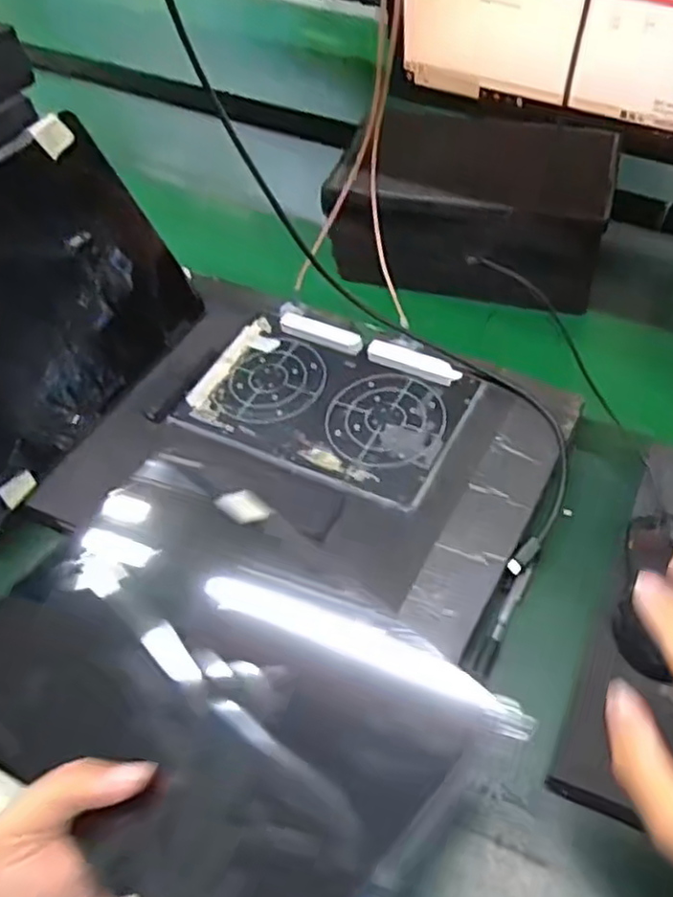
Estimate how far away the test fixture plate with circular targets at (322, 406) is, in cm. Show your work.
Edges: (216, 357), (446, 444)
True size ≈ 19.3 cm
Size in pixels = √((446 − 216)² + (444 − 357)²) = 246 px
Focal length ≈ 700 px
Distance from the camera = focal length × true size ÷ size in pixels = 700 × 19.3 ÷ 246 = 54.9 cm
